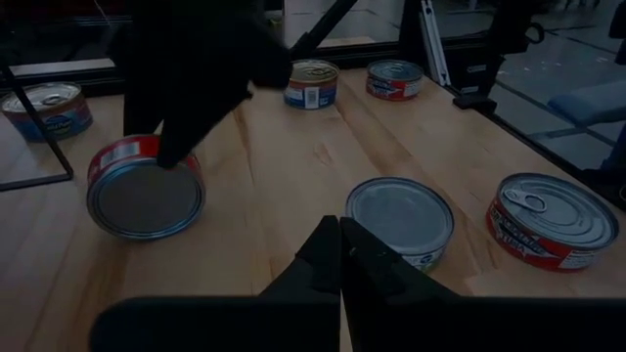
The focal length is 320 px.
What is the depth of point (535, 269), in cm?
25.4
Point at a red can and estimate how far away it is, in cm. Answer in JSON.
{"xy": [394, 74], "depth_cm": 48.1}
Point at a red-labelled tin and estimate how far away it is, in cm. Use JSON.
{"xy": [553, 225], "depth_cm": 24.8}
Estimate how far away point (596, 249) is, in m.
0.234
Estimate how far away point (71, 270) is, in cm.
24.8
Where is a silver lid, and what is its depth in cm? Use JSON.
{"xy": [394, 205], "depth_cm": 26.3}
